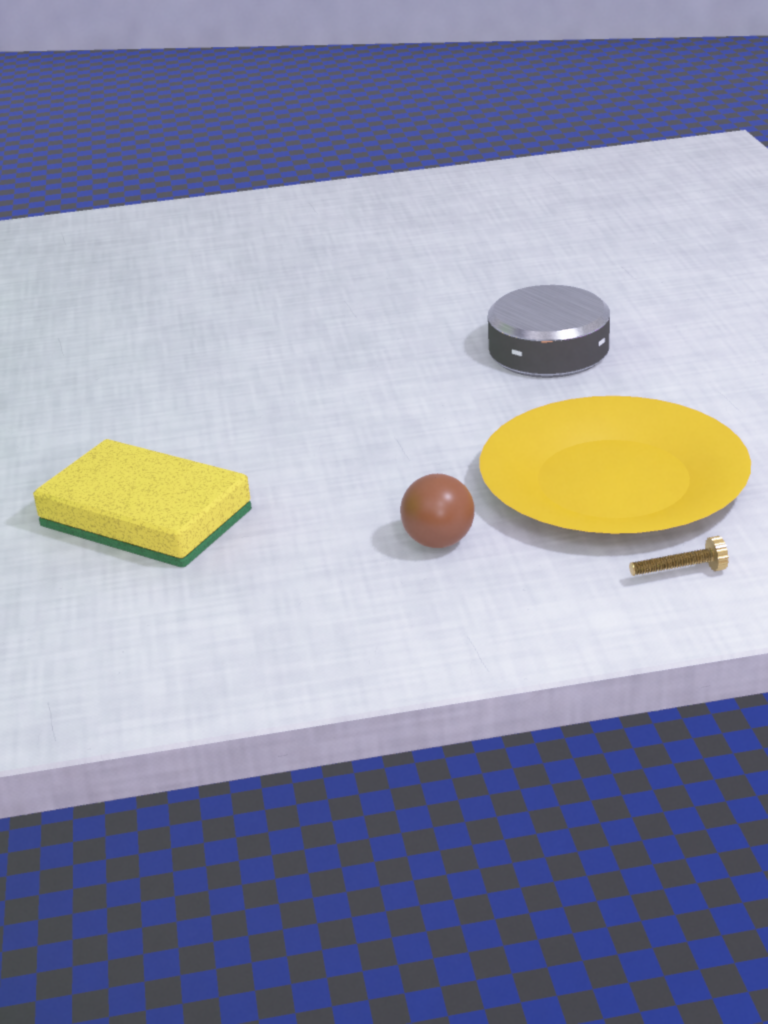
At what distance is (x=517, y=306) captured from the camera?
105.1 centimetres

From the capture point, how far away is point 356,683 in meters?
0.766

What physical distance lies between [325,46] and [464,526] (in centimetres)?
345.6

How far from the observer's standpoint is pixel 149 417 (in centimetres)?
102.2

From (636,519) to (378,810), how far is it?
2.599 feet

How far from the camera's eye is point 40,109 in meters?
3.739

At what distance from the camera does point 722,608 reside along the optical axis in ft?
2.624

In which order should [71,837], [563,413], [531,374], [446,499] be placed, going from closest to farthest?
[446,499] < [563,413] < [531,374] < [71,837]

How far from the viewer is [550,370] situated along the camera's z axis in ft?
3.365

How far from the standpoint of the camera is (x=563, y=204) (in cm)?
130.2

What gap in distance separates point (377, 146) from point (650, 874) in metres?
2.222

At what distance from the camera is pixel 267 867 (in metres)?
1.515

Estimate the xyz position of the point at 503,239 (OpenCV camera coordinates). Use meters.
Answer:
(0.099, -0.226, 1.245)

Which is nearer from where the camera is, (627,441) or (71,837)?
(627,441)

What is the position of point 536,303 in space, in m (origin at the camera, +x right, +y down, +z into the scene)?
(0.107, -0.146, 1.053)

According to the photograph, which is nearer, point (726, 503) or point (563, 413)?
point (726, 503)

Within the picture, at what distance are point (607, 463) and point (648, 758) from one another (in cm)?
76.4
